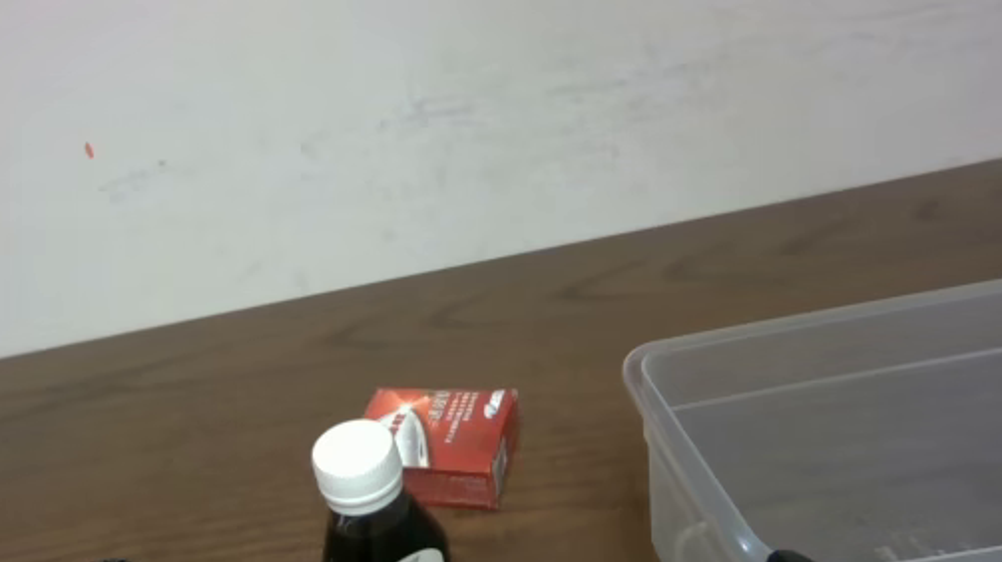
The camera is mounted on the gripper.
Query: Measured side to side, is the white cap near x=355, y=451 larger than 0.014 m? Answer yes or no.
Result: Yes.
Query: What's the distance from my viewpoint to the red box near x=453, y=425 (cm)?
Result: 35.1 cm.
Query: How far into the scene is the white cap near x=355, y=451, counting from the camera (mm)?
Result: 222 mm.
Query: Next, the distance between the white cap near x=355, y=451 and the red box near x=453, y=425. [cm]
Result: 13.4 cm.
